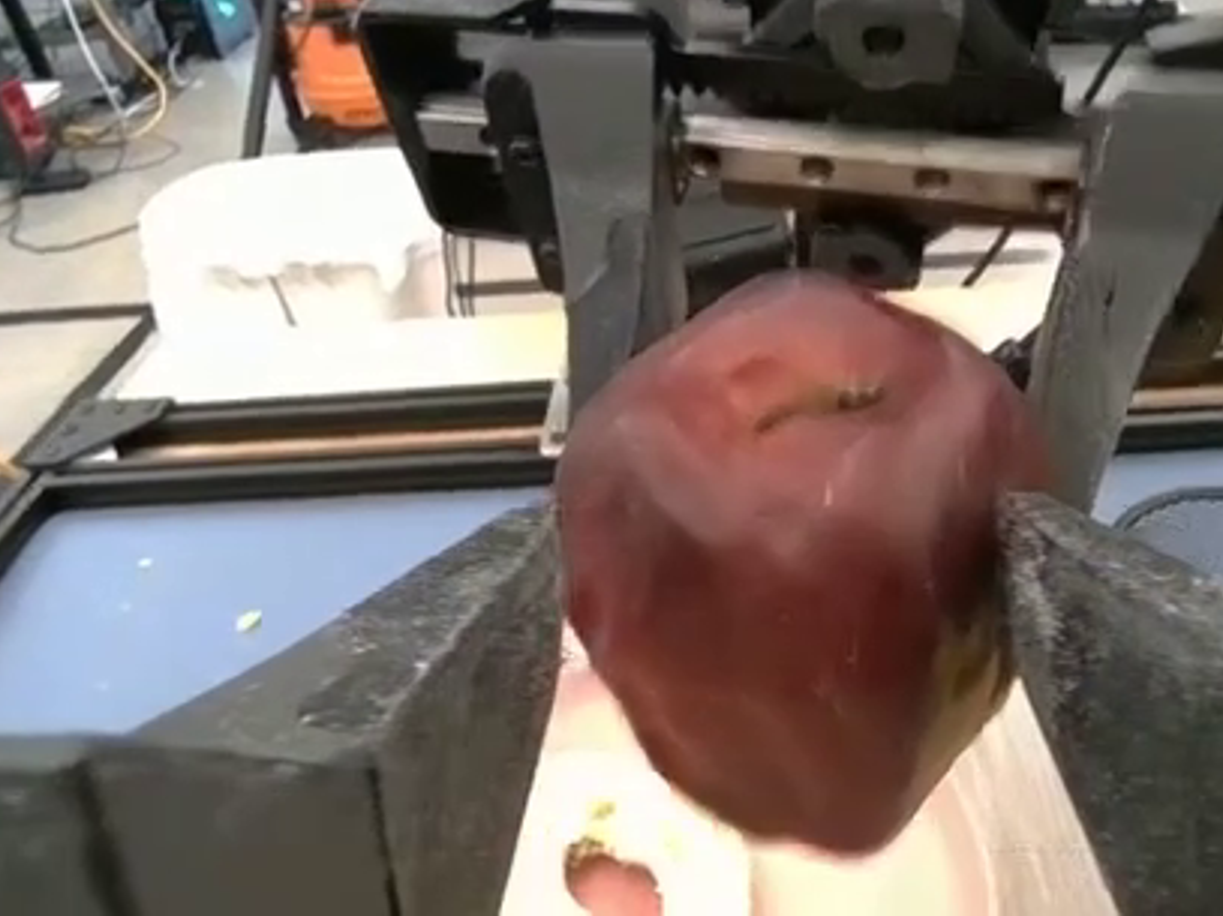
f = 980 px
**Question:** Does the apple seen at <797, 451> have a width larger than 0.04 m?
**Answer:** Yes

